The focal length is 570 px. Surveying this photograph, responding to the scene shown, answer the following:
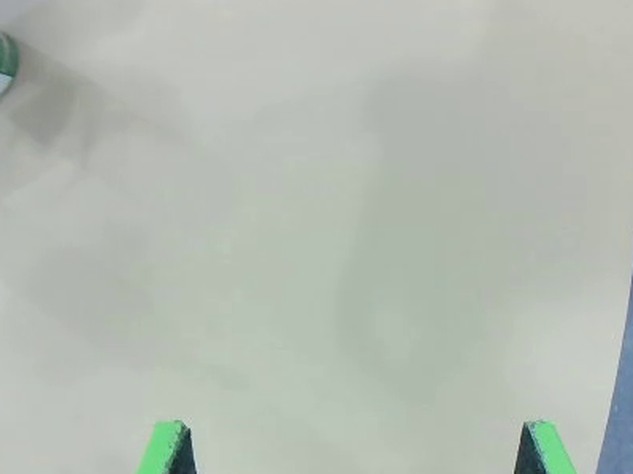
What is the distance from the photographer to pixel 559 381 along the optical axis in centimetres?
38.3

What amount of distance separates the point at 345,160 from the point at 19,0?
27.0cm

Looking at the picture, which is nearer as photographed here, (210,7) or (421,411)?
(210,7)

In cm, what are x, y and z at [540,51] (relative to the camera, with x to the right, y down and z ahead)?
(14.9, -13.0, 36.0)

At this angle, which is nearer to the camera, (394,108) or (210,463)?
(394,108)

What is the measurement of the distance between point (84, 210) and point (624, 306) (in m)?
0.388

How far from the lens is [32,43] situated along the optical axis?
1.204ft

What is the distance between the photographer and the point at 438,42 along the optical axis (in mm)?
362

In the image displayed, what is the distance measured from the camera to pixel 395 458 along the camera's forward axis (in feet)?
1.282

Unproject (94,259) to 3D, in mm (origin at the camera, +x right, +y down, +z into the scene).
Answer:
(-154, 13, 380)

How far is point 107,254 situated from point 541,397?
1.063 feet

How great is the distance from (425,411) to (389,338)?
6.1cm

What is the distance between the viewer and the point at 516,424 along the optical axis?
38.7 cm

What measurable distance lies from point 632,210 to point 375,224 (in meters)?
0.186

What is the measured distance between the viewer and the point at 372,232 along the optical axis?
0.375m

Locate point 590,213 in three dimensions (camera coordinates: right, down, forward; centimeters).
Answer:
(18.9, -2.0, 37.0)

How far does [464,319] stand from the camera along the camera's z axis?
0.379 m

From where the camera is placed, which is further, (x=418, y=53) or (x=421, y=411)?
(x=421, y=411)

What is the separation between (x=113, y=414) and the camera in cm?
39.1

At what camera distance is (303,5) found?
0.362 meters

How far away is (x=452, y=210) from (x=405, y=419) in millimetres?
149
